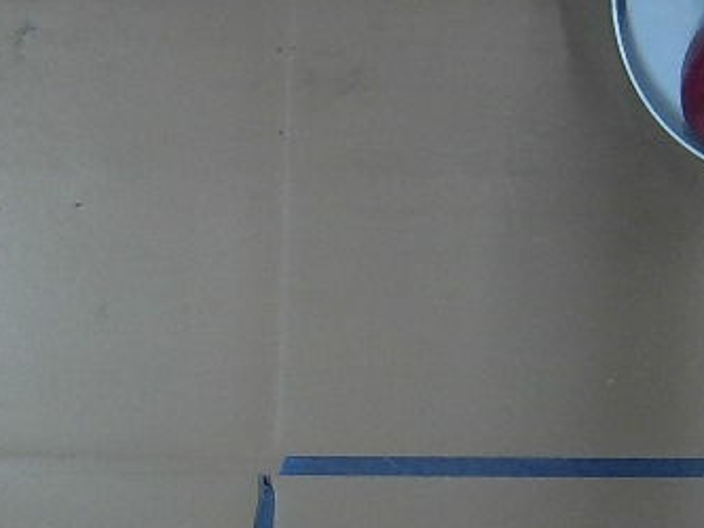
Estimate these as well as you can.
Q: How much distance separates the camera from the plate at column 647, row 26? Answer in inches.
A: 18.2
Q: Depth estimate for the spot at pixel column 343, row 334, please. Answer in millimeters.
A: 478
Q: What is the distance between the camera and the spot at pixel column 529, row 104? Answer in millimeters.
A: 467
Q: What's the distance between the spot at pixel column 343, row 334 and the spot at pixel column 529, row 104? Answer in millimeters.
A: 140
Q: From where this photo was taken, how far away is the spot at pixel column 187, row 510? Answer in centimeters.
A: 48.7
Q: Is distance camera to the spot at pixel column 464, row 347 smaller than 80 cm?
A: yes
